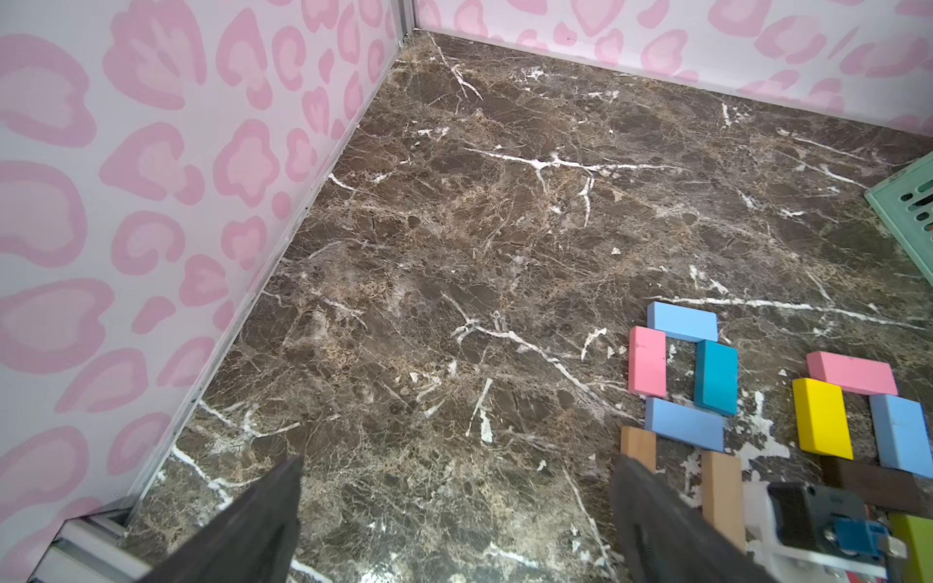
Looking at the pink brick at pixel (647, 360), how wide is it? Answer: 35 mm
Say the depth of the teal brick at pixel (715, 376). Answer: 307 mm
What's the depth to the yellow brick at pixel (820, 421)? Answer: 290 mm
